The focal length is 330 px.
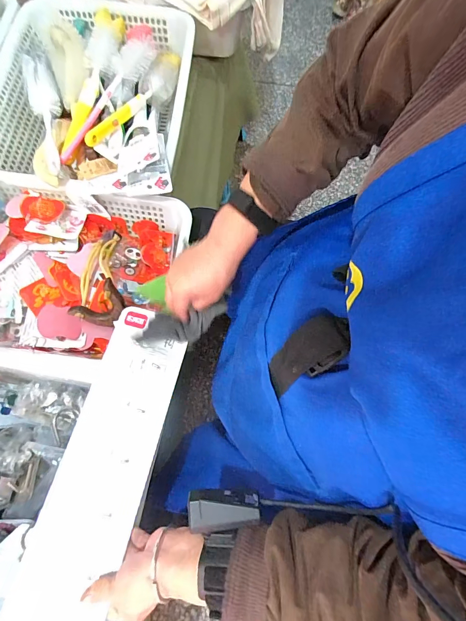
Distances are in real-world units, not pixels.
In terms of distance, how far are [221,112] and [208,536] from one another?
1081 mm

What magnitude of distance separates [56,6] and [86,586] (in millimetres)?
1014

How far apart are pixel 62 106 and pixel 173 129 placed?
0.36 m

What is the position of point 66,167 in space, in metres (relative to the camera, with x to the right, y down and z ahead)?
(-0.281, -0.242, 0.565)

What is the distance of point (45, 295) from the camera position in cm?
54.2

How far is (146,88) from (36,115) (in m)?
0.21

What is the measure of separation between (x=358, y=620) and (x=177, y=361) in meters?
0.32

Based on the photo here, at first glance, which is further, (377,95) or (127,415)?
(127,415)

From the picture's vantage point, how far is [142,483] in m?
0.40

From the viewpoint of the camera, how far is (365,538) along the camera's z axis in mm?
283

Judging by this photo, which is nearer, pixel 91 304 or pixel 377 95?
pixel 377 95

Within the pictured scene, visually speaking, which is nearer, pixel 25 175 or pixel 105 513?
pixel 105 513

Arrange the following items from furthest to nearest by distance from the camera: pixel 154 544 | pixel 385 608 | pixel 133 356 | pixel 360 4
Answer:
pixel 360 4
pixel 133 356
pixel 154 544
pixel 385 608

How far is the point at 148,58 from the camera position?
635mm

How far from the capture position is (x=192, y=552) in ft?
1.04

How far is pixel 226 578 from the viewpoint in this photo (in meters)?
0.29

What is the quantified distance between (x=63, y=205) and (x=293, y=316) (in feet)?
1.59

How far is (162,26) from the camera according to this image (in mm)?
702

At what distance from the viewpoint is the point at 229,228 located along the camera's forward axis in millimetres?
377

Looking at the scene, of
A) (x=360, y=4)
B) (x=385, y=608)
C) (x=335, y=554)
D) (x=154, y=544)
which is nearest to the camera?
(x=385, y=608)

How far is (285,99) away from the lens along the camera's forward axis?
1380 mm

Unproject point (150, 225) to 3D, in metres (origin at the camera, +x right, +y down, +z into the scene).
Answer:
(-0.147, -0.152, 0.597)

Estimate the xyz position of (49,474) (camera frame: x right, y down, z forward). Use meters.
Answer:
(-0.257, 0.229, 0.468)
